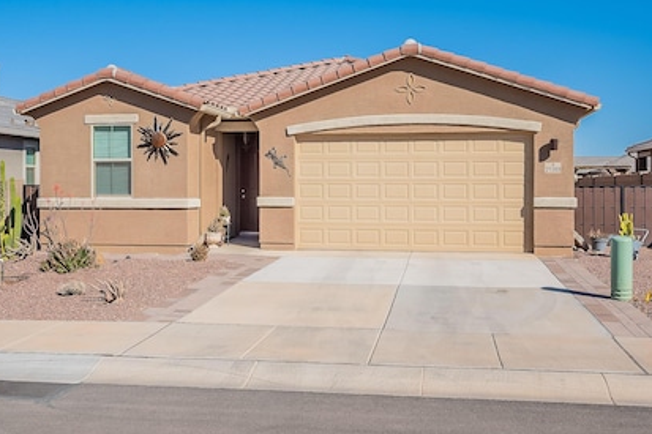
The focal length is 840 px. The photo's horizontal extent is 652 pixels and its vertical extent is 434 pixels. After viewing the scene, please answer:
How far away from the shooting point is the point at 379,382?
7749 mm

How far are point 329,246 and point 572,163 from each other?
5.17 m

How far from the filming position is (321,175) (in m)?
17.5

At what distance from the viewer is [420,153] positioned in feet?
56.2

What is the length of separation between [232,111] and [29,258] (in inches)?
223

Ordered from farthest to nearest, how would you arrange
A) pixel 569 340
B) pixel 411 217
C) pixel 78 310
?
pixel 411 217, pixel 78 310, pixel 569 340

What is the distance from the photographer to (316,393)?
7473 millimetres

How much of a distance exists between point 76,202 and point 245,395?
11.4 metres

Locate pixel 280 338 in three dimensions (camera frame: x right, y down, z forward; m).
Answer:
(-0.51, 1.35, 9.36)

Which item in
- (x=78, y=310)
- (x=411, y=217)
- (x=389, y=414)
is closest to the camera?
(x=389, y=414)

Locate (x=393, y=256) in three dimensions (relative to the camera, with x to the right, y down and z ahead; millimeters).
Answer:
(1323, 767, 16472)

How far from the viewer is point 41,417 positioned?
21.8 ft

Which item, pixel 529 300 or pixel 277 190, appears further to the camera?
pixel 277 190

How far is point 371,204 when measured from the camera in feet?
57.2

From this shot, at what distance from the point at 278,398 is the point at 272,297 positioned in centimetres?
473

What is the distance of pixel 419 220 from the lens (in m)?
17.2

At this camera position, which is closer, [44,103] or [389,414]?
[389,414]

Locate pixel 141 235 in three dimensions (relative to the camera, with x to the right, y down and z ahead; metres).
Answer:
(-3.86, 0.39, 17.49)

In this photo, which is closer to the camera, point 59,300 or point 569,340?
point 569,340

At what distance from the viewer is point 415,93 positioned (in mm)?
16967

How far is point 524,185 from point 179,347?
9.93 meters

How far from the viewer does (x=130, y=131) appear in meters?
17.5

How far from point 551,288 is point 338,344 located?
16.5 feet
